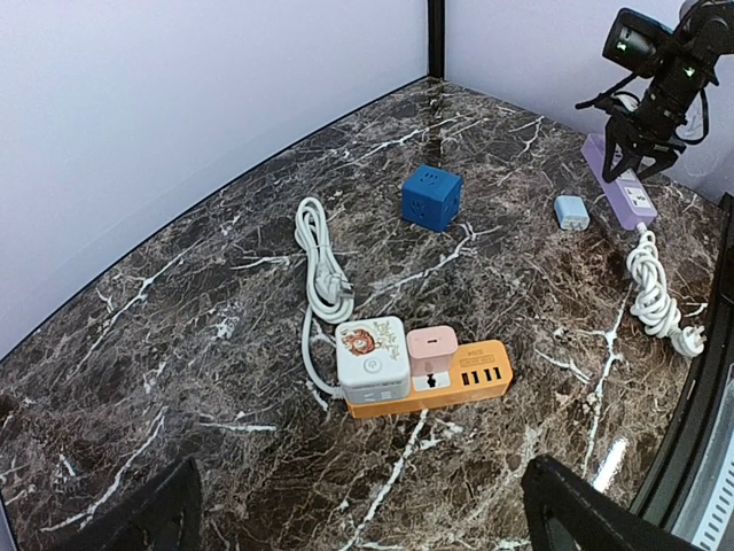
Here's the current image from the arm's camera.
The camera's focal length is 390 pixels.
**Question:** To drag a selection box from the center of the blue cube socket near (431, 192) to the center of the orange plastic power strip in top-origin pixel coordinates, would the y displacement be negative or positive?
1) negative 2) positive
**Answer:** 2) positive

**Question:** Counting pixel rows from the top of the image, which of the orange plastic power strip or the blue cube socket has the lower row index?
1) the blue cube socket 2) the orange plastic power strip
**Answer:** 1) the blue cube socket

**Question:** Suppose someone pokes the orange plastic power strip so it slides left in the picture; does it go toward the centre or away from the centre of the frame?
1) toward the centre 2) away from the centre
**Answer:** 1) toward the centre

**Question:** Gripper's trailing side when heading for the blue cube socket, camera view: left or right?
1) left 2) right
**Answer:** 1) left

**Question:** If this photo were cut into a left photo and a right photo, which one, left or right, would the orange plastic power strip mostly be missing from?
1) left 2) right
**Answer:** 1) left

